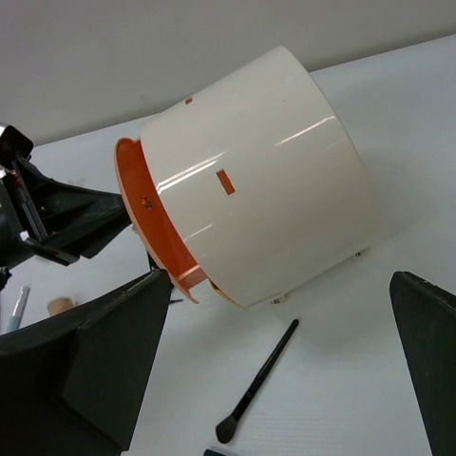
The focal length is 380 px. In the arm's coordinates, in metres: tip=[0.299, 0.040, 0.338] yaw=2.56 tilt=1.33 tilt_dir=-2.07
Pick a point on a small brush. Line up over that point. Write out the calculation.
Small brush: pixel (225, 429)
Going straight down, the gripper lands at: (371, 366)
Error right in the image ≈ -0.179 m
Error up in the image ≈ -0.068 m
Image right, in the arm's axes = (cos(yaw), sin(yaw)) = (cos(2.56), sin(2.56)) = (-0.836, 0.549)
Image up, in the arm's axes = (-sin(yaw), cos(yaw)) = (-0.549, -0.836)
Move = error right × image right + error up × image up = -0.179 × (-0.836, 0.549) + (-0.068) × (-0.549, -0.836) = (0.187, -0.041) m
Target = tip + move = (0.299, 0.040) + (0.187, -0.041) = (0.486, -0.001) m
Distance to move = √(0.187² + (-0.041)²) = 0.191 m
Lined up before the move (within 0.02 m)? 0.191 ≥ 0.02, so no
